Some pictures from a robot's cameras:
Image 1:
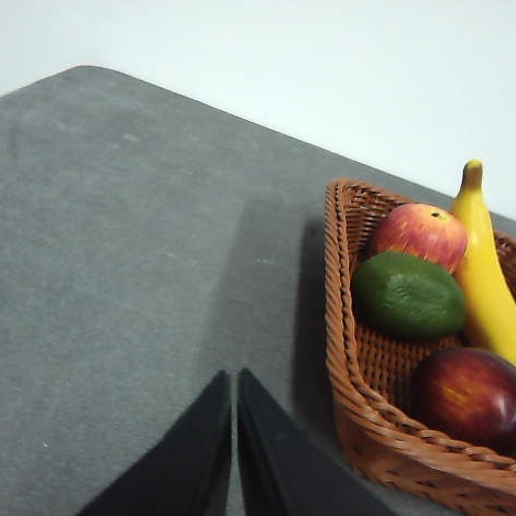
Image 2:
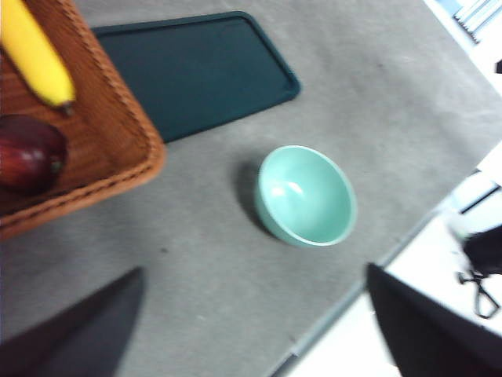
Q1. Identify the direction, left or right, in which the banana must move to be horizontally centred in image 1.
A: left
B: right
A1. A

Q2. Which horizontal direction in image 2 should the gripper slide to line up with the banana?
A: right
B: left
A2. B

